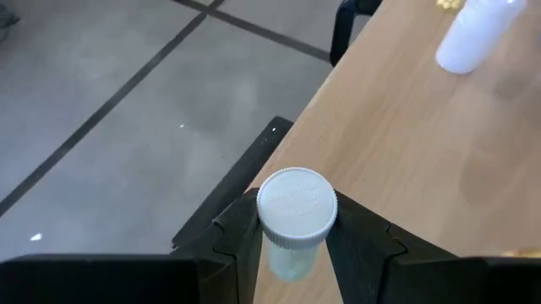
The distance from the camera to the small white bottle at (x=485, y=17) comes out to 18.0cm.
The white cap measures 2.5cm across.
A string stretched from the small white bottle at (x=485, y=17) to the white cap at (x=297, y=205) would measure 19.5cm.
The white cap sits 8.8cm from the camera.
